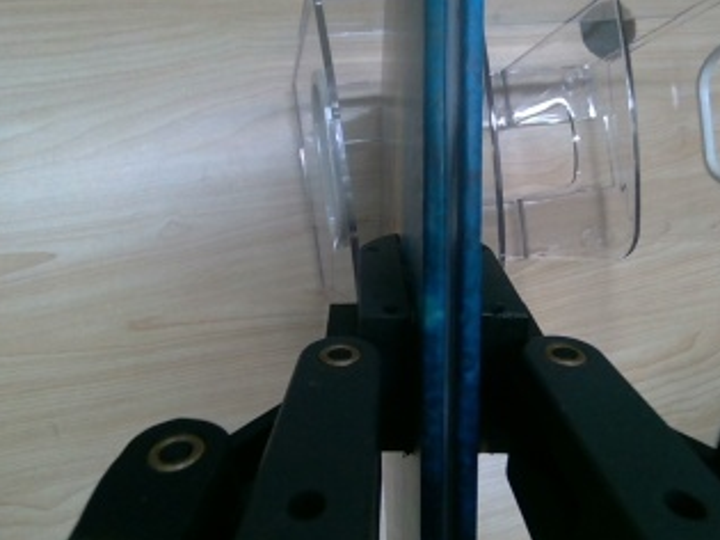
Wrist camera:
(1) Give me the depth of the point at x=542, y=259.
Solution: It's 384 millimetres away.
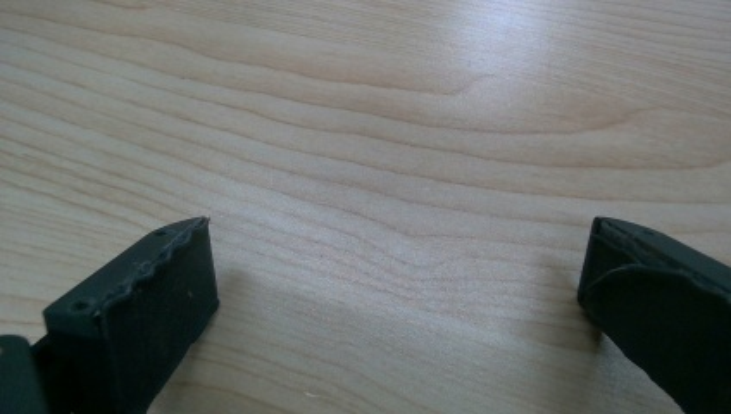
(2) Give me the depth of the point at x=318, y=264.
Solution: It's 101 millimetres away.
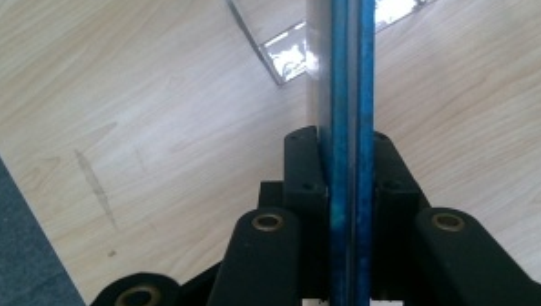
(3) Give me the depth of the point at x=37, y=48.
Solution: It's 421 millimetres away.
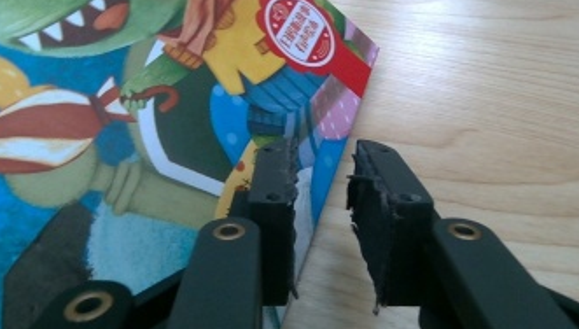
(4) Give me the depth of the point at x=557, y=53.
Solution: It's 176 millimetres away.
